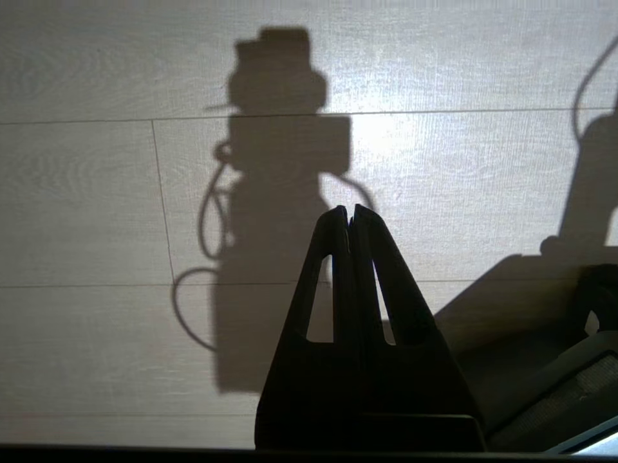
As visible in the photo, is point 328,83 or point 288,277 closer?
point 328,83

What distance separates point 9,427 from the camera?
603mm

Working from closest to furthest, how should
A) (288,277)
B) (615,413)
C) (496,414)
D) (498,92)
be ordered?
(615,413)
(496,414)
(498,92)
(288,277)

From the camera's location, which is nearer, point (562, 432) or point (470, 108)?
point (562, 432)

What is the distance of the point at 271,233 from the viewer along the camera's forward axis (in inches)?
19.55

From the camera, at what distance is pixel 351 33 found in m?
0.431

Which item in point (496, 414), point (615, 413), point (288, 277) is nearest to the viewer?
point (615, 413)

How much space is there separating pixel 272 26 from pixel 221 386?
1.470 ft

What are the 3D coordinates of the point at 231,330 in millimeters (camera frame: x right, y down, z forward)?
(-99, 126, 537)

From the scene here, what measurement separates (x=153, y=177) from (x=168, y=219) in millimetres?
52

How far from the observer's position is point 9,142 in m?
0.477

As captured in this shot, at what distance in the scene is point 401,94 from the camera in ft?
1.467

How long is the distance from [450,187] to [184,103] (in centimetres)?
30.9

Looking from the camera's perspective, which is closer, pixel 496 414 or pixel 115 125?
pixel 496 414

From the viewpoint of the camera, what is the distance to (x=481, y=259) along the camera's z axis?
0.498 metres

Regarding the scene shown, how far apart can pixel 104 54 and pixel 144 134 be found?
0.292 feet

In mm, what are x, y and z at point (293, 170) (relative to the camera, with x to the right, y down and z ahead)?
(-18, -69, 474)

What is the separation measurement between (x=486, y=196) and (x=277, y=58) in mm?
277

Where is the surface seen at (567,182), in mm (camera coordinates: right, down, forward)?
(291, -56, 468)

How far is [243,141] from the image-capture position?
1.531 feet

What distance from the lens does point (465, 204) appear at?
1.573ft

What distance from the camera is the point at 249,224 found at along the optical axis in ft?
1.622

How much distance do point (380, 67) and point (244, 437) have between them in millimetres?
518
